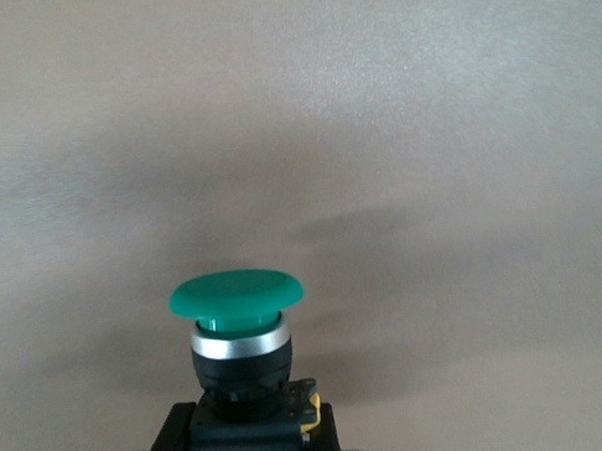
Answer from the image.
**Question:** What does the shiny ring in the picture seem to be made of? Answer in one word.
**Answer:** Metal

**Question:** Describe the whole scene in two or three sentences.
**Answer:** A push button with a wide, rounded green cap, a silver collar and a black body stands near the bottom of the view, with a small yellow part on its right side. Behind it is a plain greyish-beige surface with soft shadows and a brighter sheen toward the top. Nothing else stands out in the scene.

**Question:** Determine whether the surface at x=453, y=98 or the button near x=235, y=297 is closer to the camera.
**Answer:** The button near x=235, y=297.

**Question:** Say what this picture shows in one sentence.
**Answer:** The picture shows a green mushroom-shaped push button on a black base in front of a plain greyish-beige surface.

